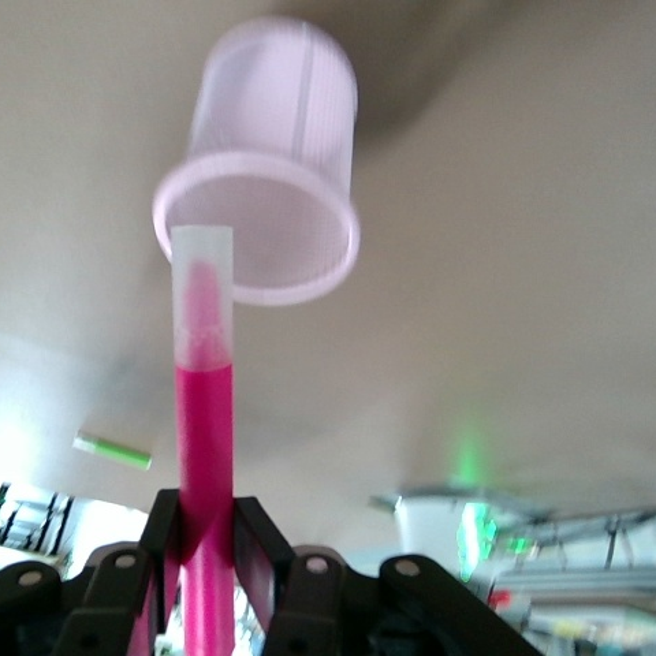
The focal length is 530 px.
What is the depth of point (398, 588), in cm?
10.3
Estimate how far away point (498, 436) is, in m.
0.606
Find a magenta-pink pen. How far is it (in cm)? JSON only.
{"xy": [200, 246], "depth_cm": 13.1}
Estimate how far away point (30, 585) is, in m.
0.107
